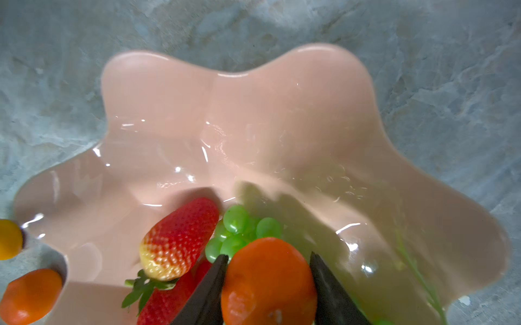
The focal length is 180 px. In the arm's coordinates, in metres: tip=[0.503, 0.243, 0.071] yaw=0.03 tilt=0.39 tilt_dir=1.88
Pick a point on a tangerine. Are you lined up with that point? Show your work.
Tangerine: pixel (268, 281)
Going straight down, the gripper lands at: (266, 265)
Error right in the picture ~ 0.003 m
Error up in the picture ~ 0.010 m (measured parallel to the ground, though from here the point appears below the landing spot)
Picture right, in the arm's axes = (cos(yaw), sin(yaw)) = (cos(0.03), sin(0.03)) = (1.000, 0.030)
Picture up, in the arm's axes = (-sin(yaw), cos(yaw)) = (-0.030, 1.000)
Move = error right * picture right + error up * picture up = 0.003 * (1.000, 0.030) + 0.010 * (-0.030, 1.000) = (0.003, 0.010) m
New position = tip + move = (0.503, 0.243) + (0.003, 0.010) = (0.506, 0.253) m
Distance to move = sqrt(0.003**2 + 0.010**2) = 0.010 m
Lined up (within 0.02 m)? 0.010 < 0.02, so yes
